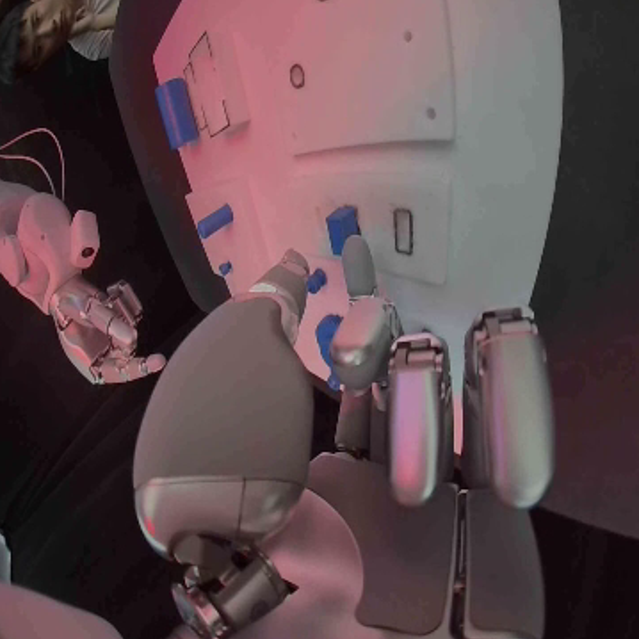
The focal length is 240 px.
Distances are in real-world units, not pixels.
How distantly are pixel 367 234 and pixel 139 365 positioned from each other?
0.921 feet

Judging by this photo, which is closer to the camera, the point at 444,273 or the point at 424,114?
the point at 424,114

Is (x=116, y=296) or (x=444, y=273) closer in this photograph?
(x=444, y=273)

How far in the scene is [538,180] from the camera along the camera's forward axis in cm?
7.8

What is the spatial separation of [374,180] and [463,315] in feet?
0.297

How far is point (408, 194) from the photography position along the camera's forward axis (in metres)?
0.125

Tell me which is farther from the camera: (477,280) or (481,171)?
(477,280)

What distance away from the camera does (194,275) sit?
0.491m

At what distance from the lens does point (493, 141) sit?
0.275 ft

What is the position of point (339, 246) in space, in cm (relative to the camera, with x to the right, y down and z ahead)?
(1.2, -3.7, 15.1)

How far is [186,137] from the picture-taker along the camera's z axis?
0.208 m

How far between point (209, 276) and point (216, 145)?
0.255 metres

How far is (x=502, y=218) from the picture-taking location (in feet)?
0.324

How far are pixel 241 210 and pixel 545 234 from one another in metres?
0.243

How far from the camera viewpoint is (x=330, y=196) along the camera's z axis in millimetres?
160

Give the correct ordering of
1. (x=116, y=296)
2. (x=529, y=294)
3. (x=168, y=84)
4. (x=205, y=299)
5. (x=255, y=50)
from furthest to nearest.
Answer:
(x=205, y=299)
(x=116, y=296)
(x=168, y=84)
(x=255, y=50)
(x=529, y=294)

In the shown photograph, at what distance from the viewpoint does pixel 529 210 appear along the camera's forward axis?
0.287ft

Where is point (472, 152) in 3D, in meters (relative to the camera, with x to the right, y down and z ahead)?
(0.073, -0.065, 0.093)

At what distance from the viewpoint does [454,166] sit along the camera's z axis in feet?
0.336

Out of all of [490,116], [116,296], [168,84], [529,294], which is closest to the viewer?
[490,116]

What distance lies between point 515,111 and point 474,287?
0.084 meters

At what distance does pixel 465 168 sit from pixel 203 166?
0.269 m

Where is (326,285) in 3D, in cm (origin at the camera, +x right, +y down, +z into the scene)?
(0.7, -2.5, 22.7)
